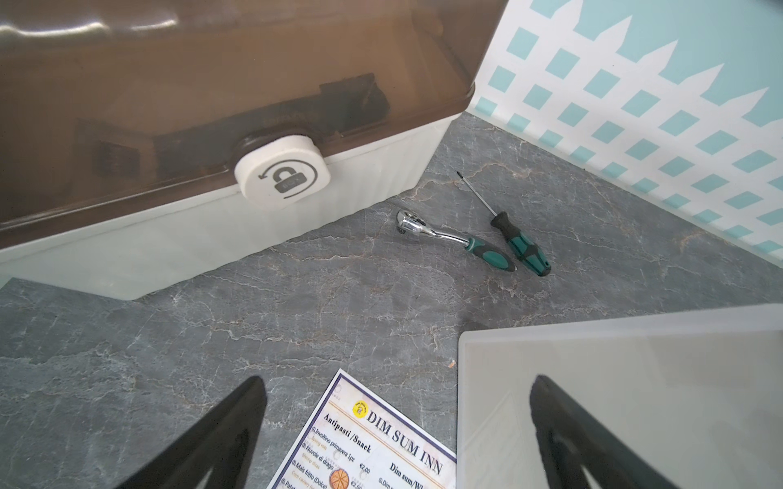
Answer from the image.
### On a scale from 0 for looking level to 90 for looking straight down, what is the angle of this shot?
Approx. 65 degrees

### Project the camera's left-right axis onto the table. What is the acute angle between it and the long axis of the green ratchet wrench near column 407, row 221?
Approx. 16 degrees

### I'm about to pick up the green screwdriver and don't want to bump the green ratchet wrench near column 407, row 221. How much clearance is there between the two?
Approx. 0.6in

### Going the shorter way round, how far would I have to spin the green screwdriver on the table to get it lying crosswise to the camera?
Approx. 52 degrees

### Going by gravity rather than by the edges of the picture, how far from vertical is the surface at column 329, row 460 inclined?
Approx. 89 degrees

